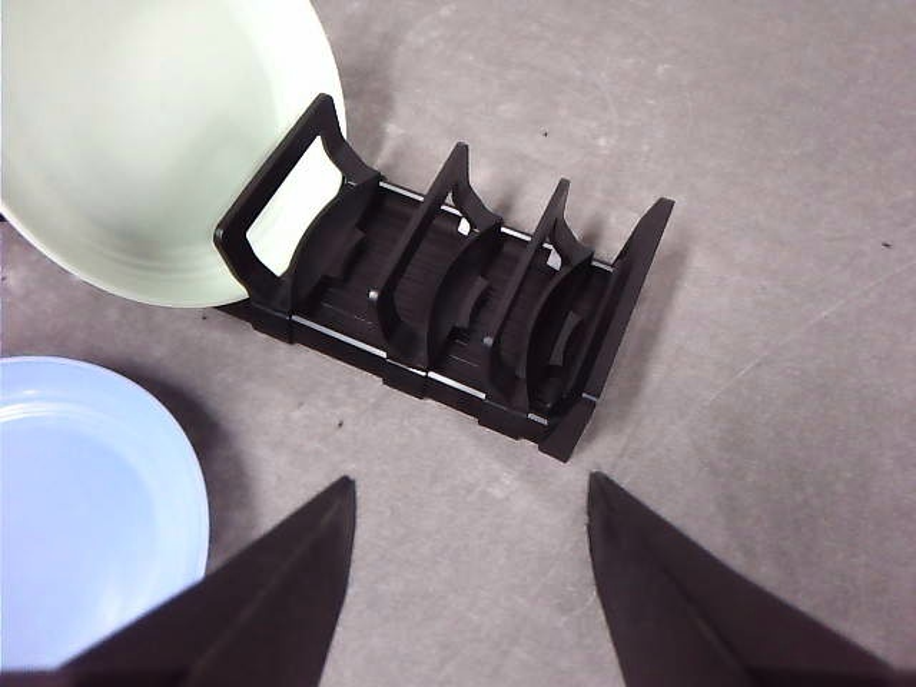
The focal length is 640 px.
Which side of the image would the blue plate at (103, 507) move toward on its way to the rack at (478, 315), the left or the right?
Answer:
Right
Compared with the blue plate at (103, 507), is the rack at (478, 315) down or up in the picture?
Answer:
Up
